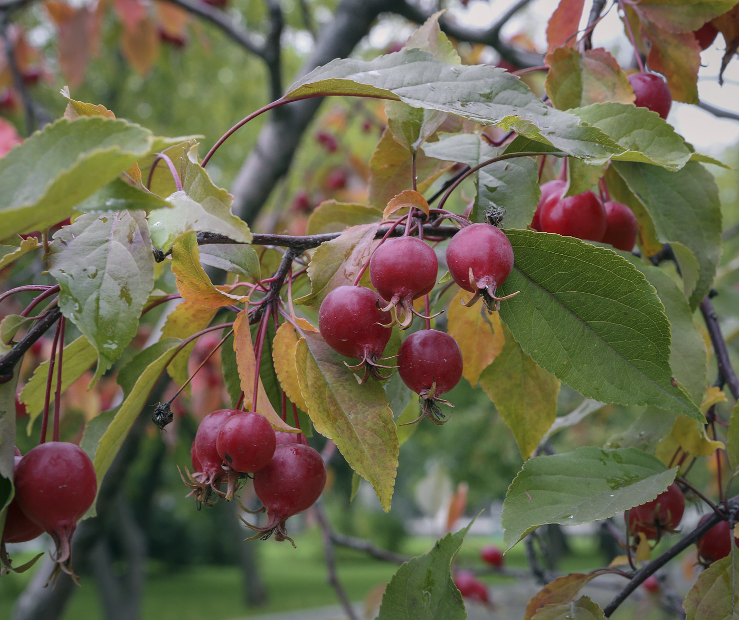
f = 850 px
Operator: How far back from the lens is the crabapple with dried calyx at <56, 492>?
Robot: 17 centimeters
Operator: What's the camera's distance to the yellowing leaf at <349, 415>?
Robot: 18 centimeters
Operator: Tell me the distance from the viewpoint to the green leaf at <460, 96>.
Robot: 19 centimeters
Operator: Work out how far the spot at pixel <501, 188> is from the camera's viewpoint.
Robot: 21 centimeters
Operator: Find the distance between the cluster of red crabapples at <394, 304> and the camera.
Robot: 17 centimeters
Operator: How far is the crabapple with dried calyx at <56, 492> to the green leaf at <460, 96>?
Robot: 12 centimeters
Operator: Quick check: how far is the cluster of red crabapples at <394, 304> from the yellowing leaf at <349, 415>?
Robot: 3 centimeters
